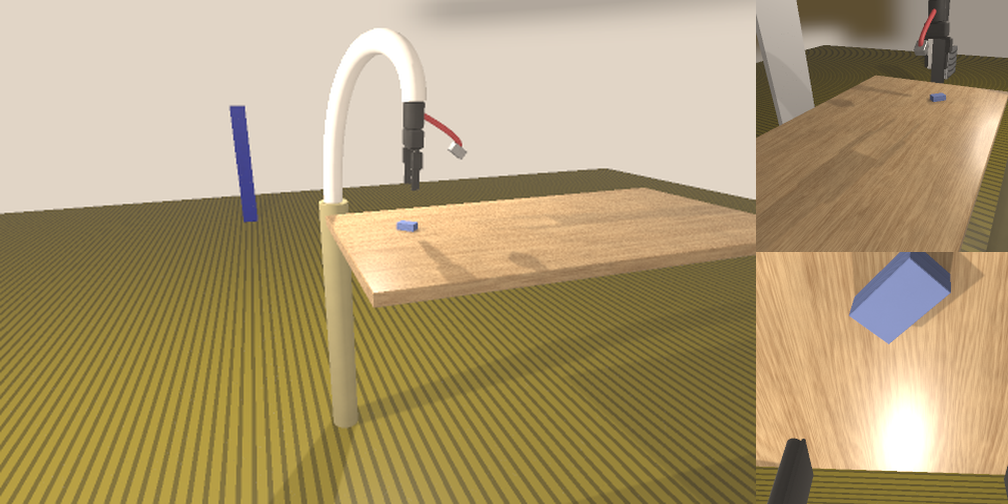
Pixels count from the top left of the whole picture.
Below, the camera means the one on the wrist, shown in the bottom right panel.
From the viewpoint of this photo, the block at pixel (901, 294) is 193 mm away.
The distance from the camera to the surface at (852, 257) is 203 mm.
Between the surface at (990, 264) and the surface at (777, 333), the lens is nearest to the surface at (990, 264).
Of the surface at (791, 275) and the surface at (817, 344), nearest the camera position is the surface at (791, 275).
